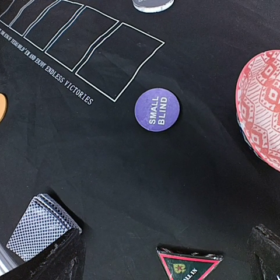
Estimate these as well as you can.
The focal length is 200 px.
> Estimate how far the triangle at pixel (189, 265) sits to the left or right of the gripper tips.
right 24 mm
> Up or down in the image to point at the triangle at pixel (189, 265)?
down
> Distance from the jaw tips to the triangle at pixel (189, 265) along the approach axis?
approximately 37 mm
